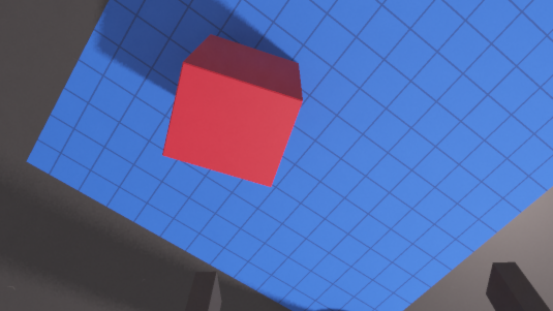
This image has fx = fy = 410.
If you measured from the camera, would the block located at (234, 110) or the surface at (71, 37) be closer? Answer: the block located at (234, 110)
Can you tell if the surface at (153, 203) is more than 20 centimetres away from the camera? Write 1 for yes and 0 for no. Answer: 1
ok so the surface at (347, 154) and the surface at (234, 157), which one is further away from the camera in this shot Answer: the surface at (347, 154)
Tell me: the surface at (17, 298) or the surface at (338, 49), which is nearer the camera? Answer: the surface at (338, 49)
